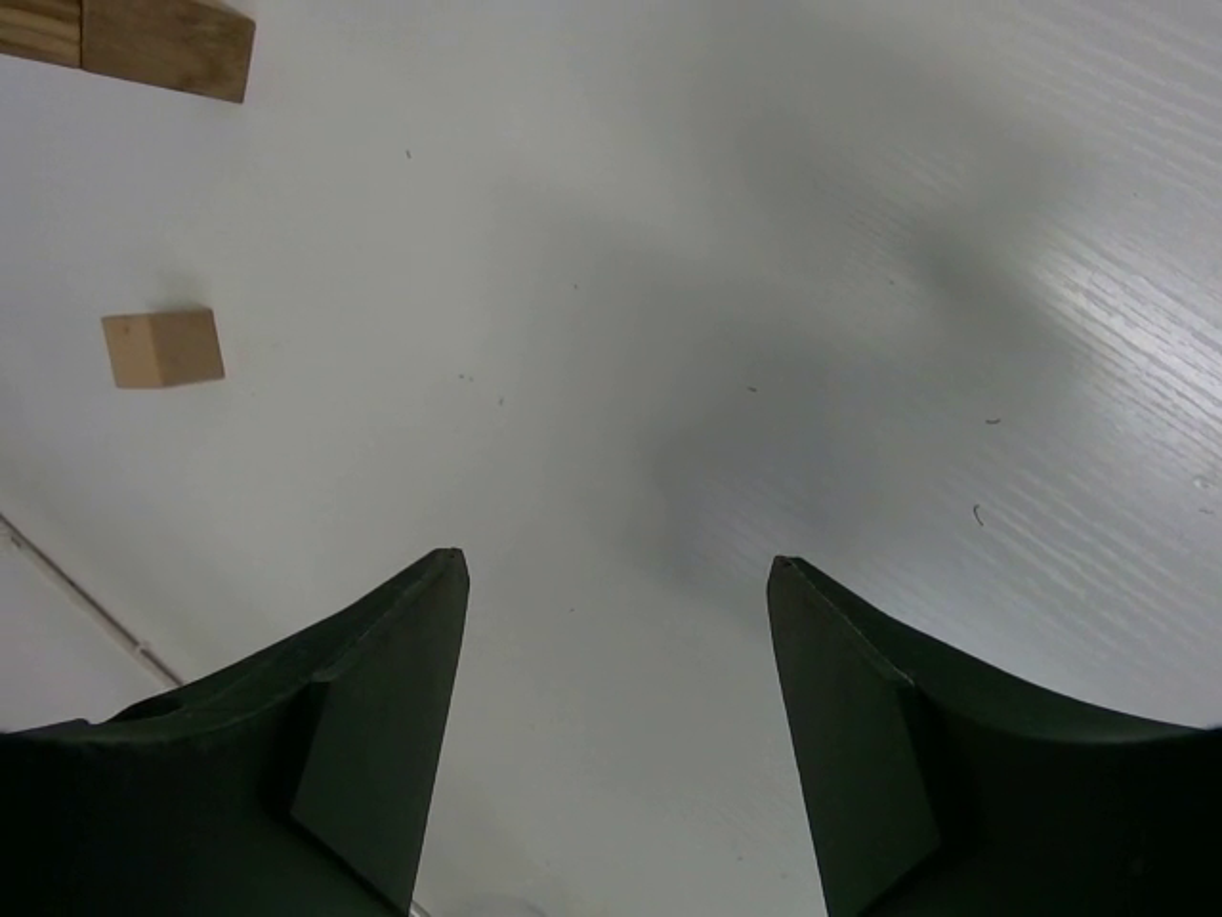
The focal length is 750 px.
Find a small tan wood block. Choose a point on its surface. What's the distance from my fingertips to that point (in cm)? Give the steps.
Where the fingertips would meet: at (610, 577), depth: about 14.9 cm
Small tan wood block: at (159, 348), depth: about 29.7 cm
Ahead = object depth - fingertip depth = 29.7 - 14.9 = 14.8 cm
Right of the fingertips: about -18.3 cm
Down from the fingertips: about -6.9 cm
Straight-line distance = sqrt(ahead^2 + right^2 + down^2) = sqrt(14.8^2 + (-18.3)^2 + (-6.9)^2) = 24.5 cm
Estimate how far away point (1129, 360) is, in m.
0.190
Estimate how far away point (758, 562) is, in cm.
24.6
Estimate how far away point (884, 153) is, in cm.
20.1
